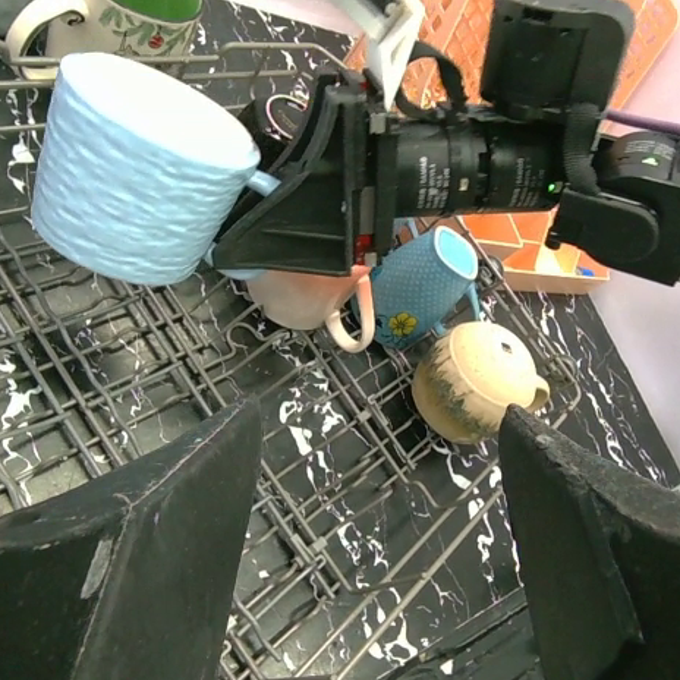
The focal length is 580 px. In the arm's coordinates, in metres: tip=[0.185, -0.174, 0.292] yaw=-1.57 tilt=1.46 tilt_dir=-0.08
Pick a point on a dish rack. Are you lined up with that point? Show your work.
Dish rack: at (68, 370)
Where the gripper would land if it went straight down: (120, 577)
Offset right in the picture: about -0.064 m
Offset up in the picture: about 0.124 m
Picture right, in the arm's axes = (cos(yaw), sin(yaw)) = (cos(-1.57), sin(-1.57)) = (0.001, -1.000)
Picture up, in the arm's axes = (-sin(yaw), cos(yaw)) = (1.000, 0.001)
Move = offset right * picture right + offset up * picture up = -0.064 * (0.001, -1.000) + 0.124 * (1.000, 0.001) = (0.124, 0.064) m
Goal = tip + move = (0.185, -0.174) + (0.124, 0.064) = (0.309, -0.110) m
Distance to move = sqrt(0.124^2 + 0.064^2) = 0.140 m
Lined up (within 0.02 m)? 0.140 >= 0.02, so no
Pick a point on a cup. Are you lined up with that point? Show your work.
Cup: at (129, 21)
Where the gripper would land if it went straight down: (120, 577)
Offset right in the picture: about -0.105 m
Offset up in the picture: about 0.353 m
Picture right, in the arm's axes = (cos(yaw), sin(yaw)) = (cos(-1.57), sin(-1.57)) = (0.001, -1.000)
Picture up, in the arm's axes = (-sin(yaw), cos(yaw)) = (1.000, 0.001)
Move = offset right * picture right + offset up * picture up = -0.105 * (0.001, -1.000) + 0.353 * (1.000, 0.001) = (0.353, 0.105) m
Goal = tip + move = (0.185, -0.174) + (0.353, 0.105) = (0.538, -0.069) m
Distance to move = sqrt(0.353^2 + 0.105^2) = 0.368 m
Lined up (within 0.02 m)? 0.368 >= 0.02, so no
